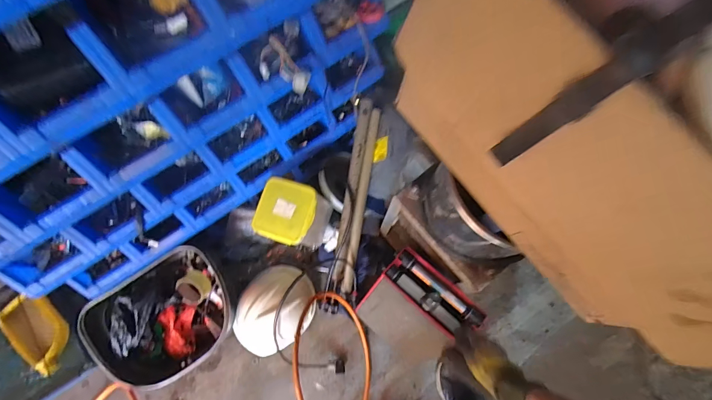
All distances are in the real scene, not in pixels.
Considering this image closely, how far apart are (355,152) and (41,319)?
96.7cm

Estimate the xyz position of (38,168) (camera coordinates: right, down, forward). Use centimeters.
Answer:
(-56.6, -5.6, 63.3)

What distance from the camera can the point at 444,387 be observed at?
3.299 feet

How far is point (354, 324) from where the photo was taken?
1069 millimetres

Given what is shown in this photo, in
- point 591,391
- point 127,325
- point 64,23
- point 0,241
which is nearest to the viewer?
point 64,23

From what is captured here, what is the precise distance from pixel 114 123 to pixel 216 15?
0.977 ft

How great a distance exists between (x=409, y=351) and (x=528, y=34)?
3.187ft

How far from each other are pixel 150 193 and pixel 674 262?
847 millimetres

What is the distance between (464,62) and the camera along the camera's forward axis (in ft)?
0.973

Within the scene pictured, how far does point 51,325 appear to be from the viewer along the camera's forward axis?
0.983 metres

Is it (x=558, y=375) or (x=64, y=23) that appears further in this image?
(x=558, y=375)

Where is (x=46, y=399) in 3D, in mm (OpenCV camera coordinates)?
(-864, 556, 991)

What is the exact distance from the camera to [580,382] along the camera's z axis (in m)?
1.105

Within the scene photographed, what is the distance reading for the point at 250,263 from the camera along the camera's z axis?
1117 mm

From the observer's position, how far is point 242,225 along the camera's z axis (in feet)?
3.518

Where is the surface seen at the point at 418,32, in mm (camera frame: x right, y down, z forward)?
(57, -151, 320)

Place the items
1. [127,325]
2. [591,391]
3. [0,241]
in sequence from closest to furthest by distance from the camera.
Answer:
[0,241] < [127,325] < [591,391]

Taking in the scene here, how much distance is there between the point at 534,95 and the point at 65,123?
1.881ft

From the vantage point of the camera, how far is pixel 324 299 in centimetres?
108.3

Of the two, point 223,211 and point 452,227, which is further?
point 223,211

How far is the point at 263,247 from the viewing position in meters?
1.112

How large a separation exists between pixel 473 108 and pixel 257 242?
3.044 feet

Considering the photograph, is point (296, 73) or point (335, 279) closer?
point (296, 73)
